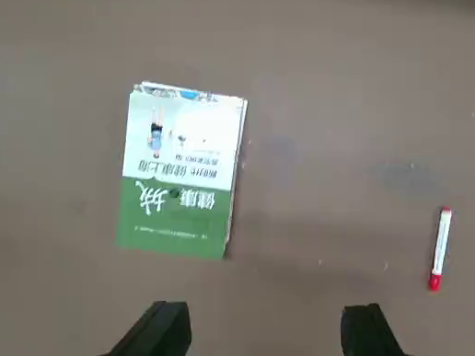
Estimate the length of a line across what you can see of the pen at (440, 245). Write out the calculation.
Physical size ≈ 14.5 cm
Endpoints: (433, 291), (447, 207)
Apparent size = √((447 − 433)² + (291 − 207)²) = 85 px
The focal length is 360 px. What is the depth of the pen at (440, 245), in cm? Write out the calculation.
Depth = focal length × physical size ÷ apparent size = 360 × 14.5 ÷ 85 = 61.4 cm
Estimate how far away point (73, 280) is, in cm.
61.6
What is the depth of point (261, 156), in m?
0.59
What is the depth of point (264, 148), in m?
0.59
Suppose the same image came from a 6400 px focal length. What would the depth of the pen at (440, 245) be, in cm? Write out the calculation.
Depth = focal length × physical size ÷ apparent size = 6400 × 14.5 ÷ 85 = 1091.8 cm
